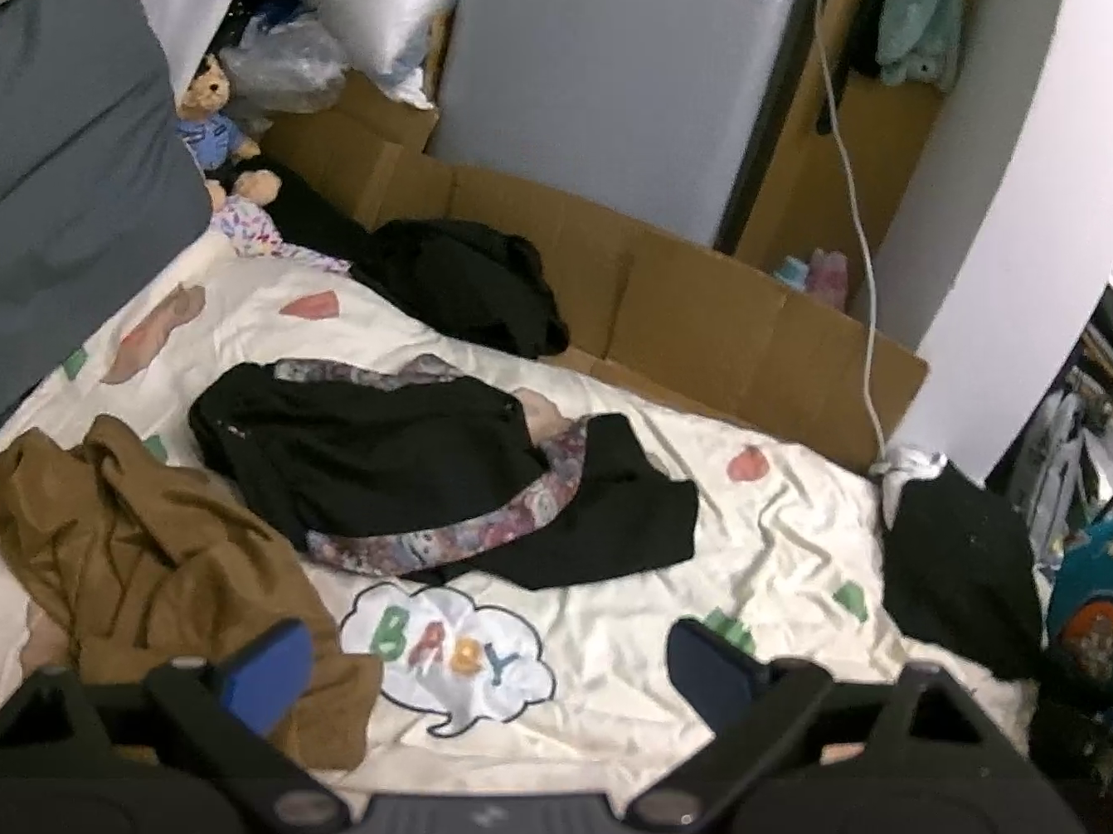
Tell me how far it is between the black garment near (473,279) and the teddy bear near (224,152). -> ~448 millimetres
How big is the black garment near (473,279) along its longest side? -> ~289 millimetres
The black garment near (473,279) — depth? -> ~765 millimetres
